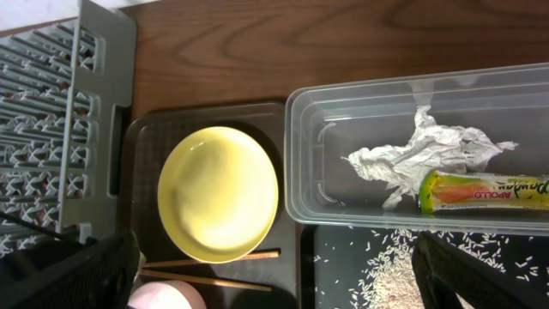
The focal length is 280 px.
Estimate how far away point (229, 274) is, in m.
0.383
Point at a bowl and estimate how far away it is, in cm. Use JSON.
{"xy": [218, 185], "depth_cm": 40.3}
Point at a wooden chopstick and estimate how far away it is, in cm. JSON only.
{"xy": [220, 282], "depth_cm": 38.4}
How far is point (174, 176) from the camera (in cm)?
42.0
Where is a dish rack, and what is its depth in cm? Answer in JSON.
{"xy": [52, 150], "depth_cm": 49.2}
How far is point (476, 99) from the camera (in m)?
0.290
